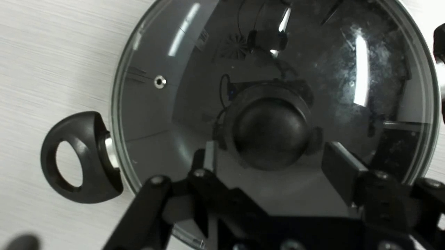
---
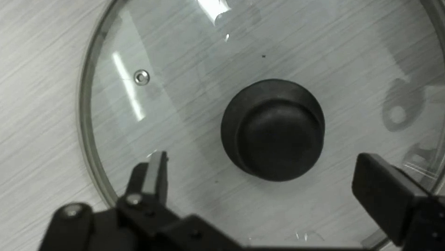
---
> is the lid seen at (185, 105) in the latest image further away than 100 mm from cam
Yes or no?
yes
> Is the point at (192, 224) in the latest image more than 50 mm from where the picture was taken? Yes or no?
yes
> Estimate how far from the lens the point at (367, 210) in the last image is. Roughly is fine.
156 mm
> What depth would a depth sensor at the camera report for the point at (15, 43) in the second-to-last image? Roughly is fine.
324 mm
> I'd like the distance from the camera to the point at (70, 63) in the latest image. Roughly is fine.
228 mm
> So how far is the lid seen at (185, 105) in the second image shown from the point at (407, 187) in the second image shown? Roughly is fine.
145 mm
